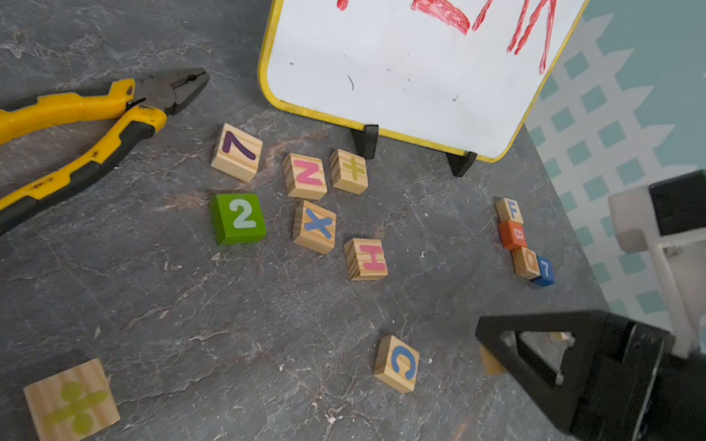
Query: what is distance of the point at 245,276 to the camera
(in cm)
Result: 25.2cm
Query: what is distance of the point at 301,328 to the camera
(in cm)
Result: 26.2cm
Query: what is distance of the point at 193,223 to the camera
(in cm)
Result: 24.5cm
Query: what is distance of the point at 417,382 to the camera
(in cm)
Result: 30.5cm
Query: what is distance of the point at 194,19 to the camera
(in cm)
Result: 31.8cm
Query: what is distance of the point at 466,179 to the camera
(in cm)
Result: 48.5cm
